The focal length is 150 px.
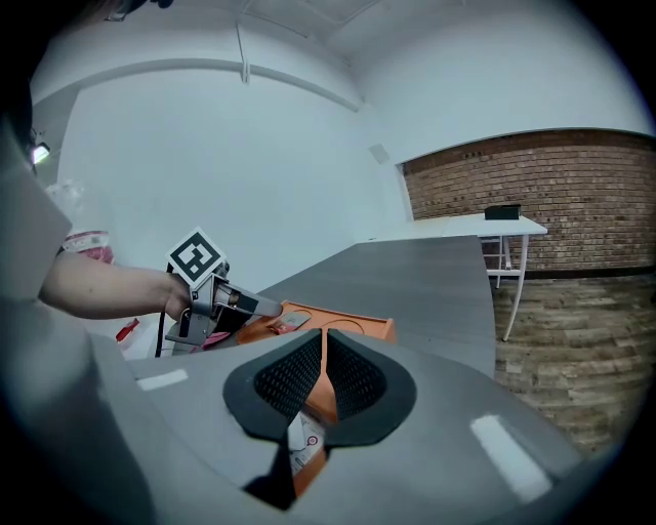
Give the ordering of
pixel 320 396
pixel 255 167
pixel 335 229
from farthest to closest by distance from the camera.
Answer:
pixel 335 229 > pixel 255 167 > pixel 320 396

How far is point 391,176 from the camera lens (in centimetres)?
144.0

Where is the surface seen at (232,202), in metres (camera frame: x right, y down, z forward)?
(-0.421, -0.240, 0.602)

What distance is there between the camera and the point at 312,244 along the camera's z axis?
0.89 meters

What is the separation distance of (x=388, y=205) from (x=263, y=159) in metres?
1.28

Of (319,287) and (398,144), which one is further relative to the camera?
(398,144)

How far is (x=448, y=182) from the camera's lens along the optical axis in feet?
4.02

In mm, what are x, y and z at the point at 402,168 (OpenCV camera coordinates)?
(842, -989, 1501)

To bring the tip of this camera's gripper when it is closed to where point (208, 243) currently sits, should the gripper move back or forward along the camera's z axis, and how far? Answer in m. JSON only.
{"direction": "forward", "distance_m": 0.079}

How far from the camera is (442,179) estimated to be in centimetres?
126.0

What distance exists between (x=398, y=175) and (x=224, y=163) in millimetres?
1575

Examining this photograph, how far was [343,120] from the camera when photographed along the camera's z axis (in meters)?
1.13

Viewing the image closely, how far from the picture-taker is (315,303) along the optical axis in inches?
18.19

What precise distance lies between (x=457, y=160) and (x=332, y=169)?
1258mm

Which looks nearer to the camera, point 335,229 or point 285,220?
point 285,220

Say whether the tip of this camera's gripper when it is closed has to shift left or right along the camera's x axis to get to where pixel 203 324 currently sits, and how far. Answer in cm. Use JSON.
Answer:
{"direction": "left", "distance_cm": 16.5}

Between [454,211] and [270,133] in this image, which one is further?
[454,211]

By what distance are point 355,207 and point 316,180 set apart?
0.39m

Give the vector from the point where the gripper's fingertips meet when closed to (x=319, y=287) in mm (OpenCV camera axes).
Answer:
(-23, 62, 461)

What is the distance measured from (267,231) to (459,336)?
2.541 ft

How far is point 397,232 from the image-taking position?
1.16 meters

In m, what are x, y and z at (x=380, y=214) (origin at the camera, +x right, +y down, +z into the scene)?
(0.517, -0.406, 1.423)

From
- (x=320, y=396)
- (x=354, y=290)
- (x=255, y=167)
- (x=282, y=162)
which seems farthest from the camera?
(x=282, y=162)

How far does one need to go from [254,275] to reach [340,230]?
62.9 centimetres

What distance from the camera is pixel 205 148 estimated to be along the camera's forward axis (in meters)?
0.50

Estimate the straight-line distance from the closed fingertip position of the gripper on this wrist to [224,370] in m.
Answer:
0.07

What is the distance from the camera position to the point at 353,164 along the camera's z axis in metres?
1.17
